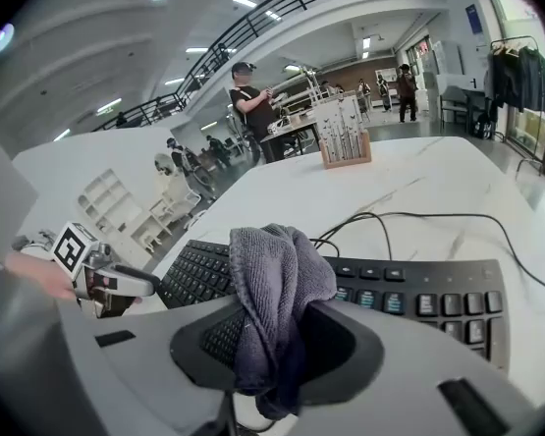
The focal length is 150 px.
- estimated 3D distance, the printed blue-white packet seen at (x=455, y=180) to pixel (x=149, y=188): no printed blue-white packet in this image
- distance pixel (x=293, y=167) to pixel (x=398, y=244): 0.336 meters
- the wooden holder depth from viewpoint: 0.268 meters
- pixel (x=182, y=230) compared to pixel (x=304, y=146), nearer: pixel (x=182, y=230)
